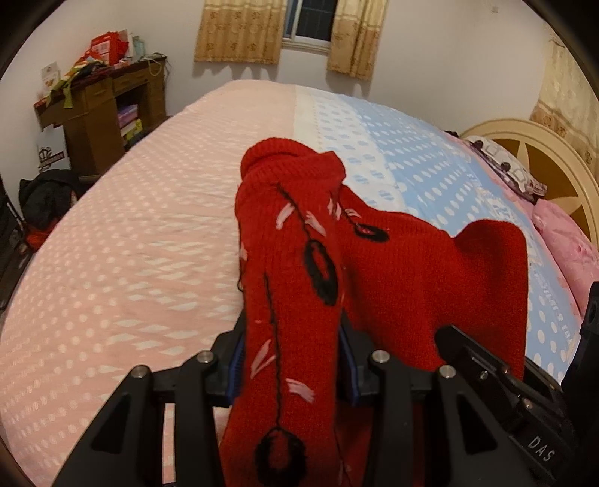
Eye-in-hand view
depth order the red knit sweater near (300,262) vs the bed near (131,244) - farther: The bed.
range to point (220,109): 0.566 m.
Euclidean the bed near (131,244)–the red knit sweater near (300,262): 0.229 m.
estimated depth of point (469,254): 0.116 m.
